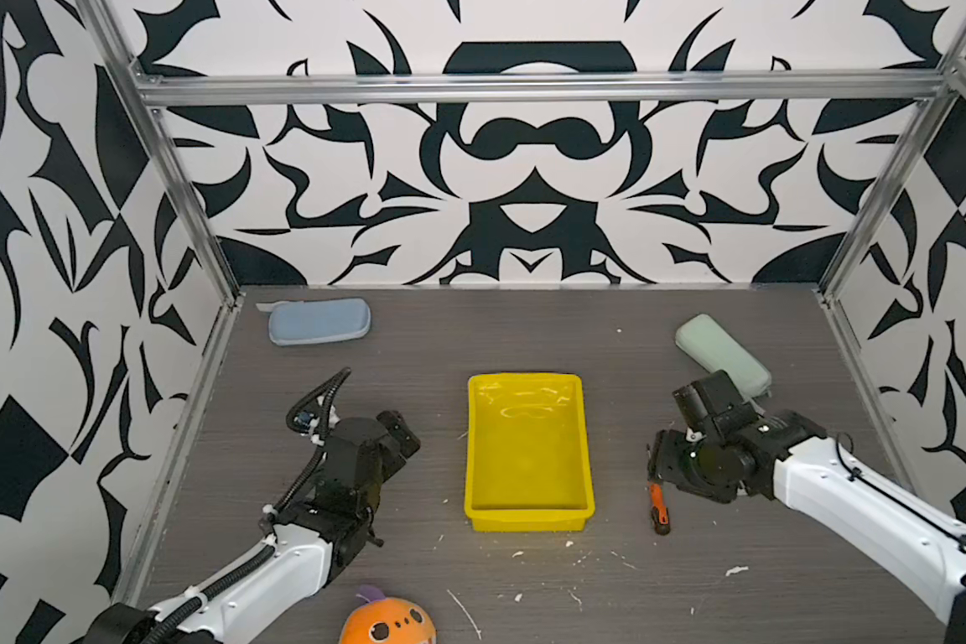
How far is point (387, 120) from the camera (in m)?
1.01
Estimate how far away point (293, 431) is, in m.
0.76
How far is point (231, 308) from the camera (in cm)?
125.8
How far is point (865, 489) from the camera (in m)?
0.53
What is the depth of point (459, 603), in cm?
85.7
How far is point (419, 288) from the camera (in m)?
1.28
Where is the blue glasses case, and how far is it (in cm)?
(318, 320), 114.6 cm
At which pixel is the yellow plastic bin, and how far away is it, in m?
(528, 467), 0.993 m
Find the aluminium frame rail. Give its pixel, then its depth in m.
(146, 89), 0.939 m
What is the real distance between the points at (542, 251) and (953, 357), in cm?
68.6
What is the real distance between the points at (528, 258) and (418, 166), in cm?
27.9
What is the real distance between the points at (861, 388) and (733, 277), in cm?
31.1
